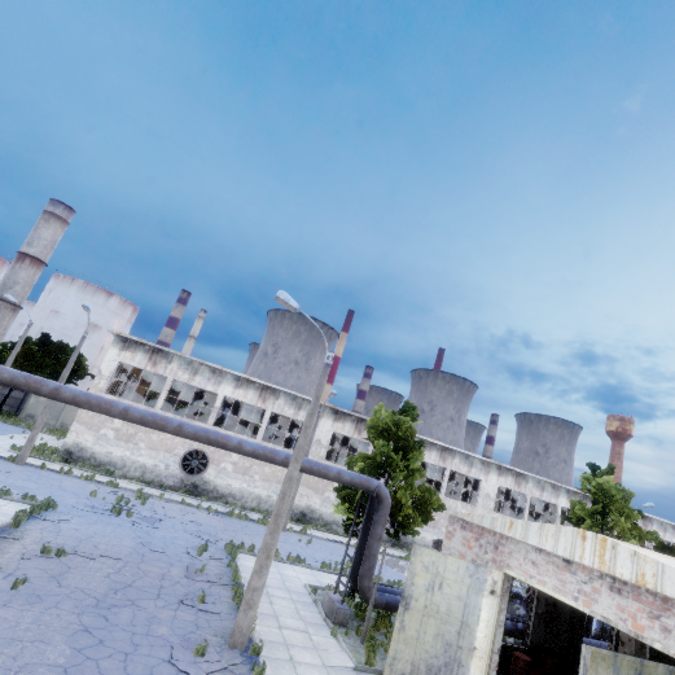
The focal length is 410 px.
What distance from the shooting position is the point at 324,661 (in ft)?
40.3

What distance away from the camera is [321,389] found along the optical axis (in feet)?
45.2

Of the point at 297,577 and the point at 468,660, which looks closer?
the point at 468,660

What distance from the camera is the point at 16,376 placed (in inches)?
556

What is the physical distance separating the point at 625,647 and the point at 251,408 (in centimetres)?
4161

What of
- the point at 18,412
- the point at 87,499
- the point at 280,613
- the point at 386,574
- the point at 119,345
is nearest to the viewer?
the point at 280,613

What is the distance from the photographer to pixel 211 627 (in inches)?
491

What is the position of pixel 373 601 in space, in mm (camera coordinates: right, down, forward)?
(1341, 9559, 14660)

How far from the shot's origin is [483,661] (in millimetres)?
11388

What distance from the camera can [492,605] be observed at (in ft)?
38.7

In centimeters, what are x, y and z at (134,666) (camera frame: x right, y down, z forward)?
(-461, 757, 961)

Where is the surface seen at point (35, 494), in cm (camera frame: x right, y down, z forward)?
(-1469, 779, 2099)

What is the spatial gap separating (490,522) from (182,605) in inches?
402

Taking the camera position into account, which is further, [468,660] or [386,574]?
[386,574]

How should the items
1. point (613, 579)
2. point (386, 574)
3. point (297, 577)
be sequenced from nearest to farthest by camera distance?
point (613, 579) → point (297, 577) → point (386, 574)

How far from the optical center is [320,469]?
53.5 ft

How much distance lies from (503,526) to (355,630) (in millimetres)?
6991

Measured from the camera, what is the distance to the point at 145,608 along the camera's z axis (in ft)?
41.1

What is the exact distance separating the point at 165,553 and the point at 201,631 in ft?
21.7

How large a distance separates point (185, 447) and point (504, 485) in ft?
99.0

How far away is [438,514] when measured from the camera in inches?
1488

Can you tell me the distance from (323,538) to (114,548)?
17534 millimetres

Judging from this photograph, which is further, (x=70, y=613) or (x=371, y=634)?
(x=371, y=634)
